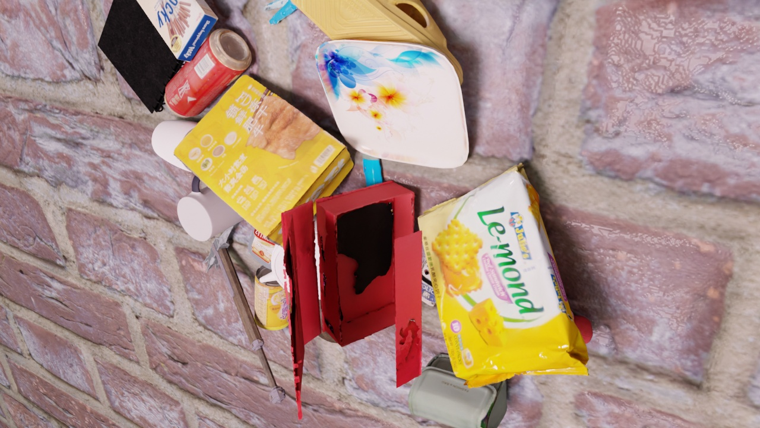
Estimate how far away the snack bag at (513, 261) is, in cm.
65.4
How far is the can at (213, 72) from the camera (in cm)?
83.0
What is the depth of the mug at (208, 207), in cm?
91.2
